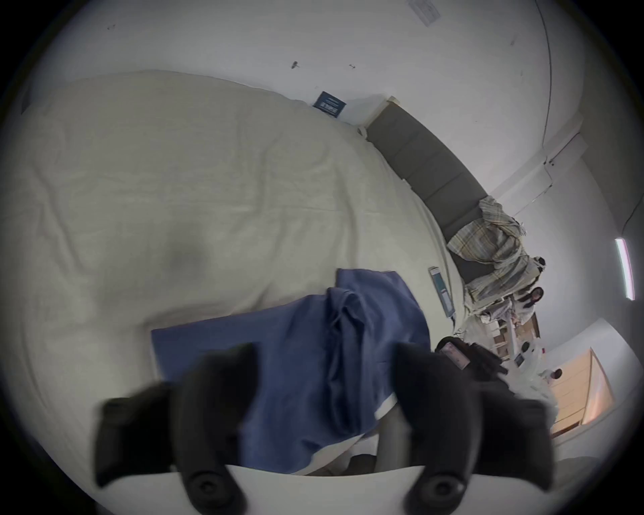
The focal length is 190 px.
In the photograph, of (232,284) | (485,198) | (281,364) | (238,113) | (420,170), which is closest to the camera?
(281,364)

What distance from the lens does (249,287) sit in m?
0.212

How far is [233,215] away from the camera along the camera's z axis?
24.2 centimetres

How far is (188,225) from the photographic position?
196 millimetres

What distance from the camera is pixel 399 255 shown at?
1.494 feet

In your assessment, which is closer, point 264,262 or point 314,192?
point 264,262

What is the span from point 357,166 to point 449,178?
1.461 ft

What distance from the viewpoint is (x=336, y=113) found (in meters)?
0.927

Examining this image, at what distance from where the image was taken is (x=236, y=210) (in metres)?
0.248

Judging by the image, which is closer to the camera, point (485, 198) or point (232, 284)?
point (232, 284)

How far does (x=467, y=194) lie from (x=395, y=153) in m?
0.432

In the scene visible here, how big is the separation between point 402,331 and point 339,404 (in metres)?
0.156

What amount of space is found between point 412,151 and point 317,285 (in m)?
0.891

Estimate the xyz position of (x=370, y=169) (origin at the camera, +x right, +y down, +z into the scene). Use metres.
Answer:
(0.178, -0.328, 0.644)

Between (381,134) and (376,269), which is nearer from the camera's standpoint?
(376,269)

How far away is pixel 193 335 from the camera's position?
0.471 feet

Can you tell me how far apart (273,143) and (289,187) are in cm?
15.2

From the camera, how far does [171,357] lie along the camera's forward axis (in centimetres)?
12.0

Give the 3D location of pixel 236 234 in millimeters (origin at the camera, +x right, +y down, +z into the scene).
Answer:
(-112, -31, 233)

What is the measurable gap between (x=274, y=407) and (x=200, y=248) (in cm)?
19.3

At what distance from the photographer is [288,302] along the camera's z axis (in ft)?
0.764

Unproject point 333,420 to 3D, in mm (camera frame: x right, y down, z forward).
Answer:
(13, 184, 164)

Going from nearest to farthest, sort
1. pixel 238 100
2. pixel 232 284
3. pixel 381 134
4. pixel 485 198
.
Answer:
1. pixel 232 284
2. pixel 238 100
3. pixel 485 198
4. pixel 381 134
